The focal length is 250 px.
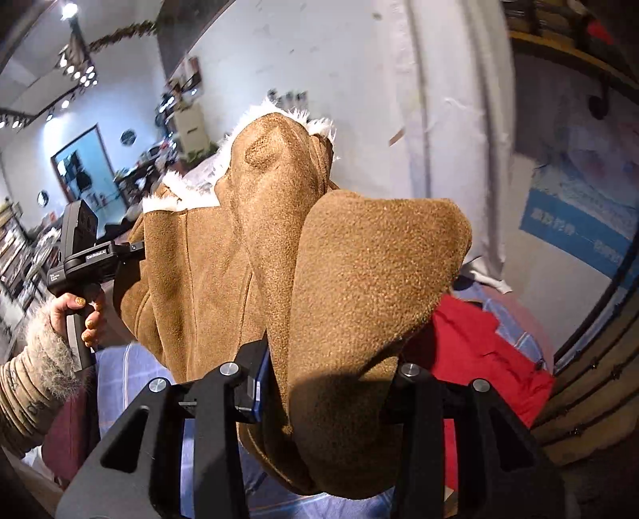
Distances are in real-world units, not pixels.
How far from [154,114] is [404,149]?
5.275 metres

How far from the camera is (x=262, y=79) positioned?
1122 mm

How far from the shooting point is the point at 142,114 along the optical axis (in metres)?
3.336

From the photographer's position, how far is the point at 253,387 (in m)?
0.078

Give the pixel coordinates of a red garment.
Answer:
(487, 352)

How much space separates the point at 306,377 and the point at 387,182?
39.46 inches

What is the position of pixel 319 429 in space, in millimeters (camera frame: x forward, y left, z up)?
(71, 0, -59)

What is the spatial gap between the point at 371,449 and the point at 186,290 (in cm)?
18.1

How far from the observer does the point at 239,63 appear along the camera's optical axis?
3.843ft

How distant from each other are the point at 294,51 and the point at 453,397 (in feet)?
4.272

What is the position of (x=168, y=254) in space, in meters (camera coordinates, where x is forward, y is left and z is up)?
(0.184, 0.128, 0.004)

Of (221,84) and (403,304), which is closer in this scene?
(403,304)

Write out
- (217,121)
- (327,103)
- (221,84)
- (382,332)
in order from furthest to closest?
1. (217,121)
2. (221,84)
3. (327,103)
4. (382,332)

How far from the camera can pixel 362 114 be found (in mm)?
859

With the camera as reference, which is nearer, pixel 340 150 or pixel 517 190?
pixel 517 190

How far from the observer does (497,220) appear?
47.2cm

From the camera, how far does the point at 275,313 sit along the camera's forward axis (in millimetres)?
102

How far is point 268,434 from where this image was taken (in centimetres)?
9.0
